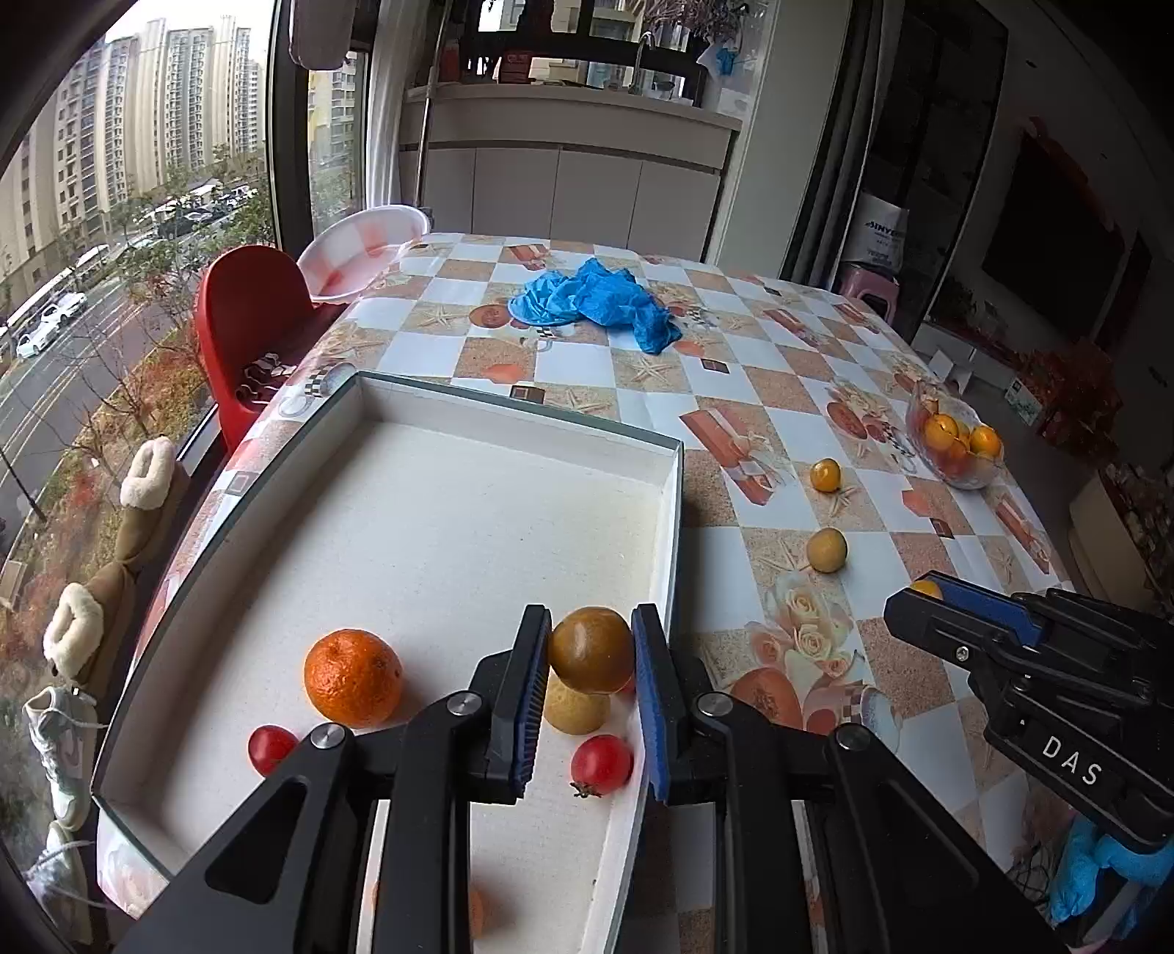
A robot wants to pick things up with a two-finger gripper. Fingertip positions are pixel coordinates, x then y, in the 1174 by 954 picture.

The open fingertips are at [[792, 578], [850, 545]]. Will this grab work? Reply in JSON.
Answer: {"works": true}

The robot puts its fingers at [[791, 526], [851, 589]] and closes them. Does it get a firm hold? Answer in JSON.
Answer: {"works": true}

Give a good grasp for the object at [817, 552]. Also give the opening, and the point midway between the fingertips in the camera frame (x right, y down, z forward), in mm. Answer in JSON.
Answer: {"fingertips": [[794, 532], [847, 583]], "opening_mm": 46, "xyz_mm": [136, 33, 244]}

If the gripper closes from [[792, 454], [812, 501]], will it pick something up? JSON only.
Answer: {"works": false, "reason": "misses"}

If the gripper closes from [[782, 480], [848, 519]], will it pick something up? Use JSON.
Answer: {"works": false, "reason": "misses"}

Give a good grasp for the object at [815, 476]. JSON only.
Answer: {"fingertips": [[791, 462], [853, 500]]}

